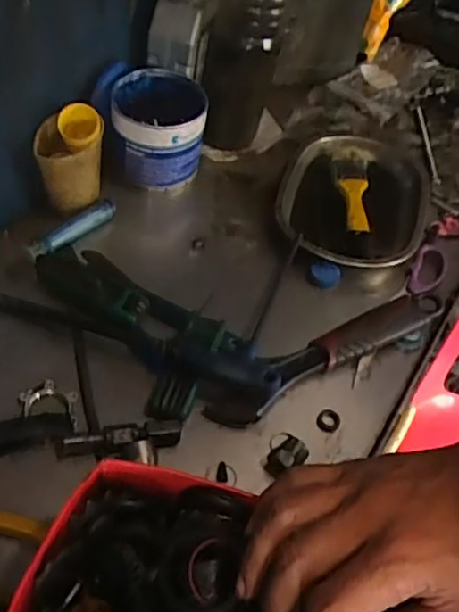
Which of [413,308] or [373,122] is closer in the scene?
[413,308]

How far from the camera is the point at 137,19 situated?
64.6 cm

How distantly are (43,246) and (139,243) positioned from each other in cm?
11.3

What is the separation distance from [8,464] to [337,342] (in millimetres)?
304

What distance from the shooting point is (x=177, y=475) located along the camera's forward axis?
363mm

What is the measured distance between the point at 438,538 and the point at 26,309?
1.335 ft

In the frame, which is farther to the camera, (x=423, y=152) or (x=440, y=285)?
(x=423, y=152)

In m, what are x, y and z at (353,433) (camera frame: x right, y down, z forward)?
(0.105, 0.110, 0.543)

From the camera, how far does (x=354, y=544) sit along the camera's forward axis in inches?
11.70

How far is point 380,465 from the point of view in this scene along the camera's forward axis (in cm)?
33.7

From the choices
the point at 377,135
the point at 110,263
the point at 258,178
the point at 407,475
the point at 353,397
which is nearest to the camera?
the point at 407,475

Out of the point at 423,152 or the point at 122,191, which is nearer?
the point at 122,191

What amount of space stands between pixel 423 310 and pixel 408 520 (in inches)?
13.35

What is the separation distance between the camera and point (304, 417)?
545 mm

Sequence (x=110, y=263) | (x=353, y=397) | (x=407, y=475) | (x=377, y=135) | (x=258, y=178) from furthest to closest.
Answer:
1. (x=377, y=135)
2. (x=258, y=178)
3. (x=110, y=263)
4. (x=353, y=397)
5. (x=407, y=475)

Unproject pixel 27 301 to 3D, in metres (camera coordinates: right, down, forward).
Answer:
(-0.189, -0.004, 0.562)

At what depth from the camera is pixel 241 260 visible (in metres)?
0.655

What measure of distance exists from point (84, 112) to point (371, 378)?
0.377 metres

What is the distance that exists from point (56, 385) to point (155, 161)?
27.1 centimetres

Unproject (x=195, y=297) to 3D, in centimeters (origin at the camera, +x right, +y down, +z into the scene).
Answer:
(-3.5, -0.8, 60.8)

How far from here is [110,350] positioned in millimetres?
558

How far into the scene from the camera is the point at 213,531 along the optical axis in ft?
1.192

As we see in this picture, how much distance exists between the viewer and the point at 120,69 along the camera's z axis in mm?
663
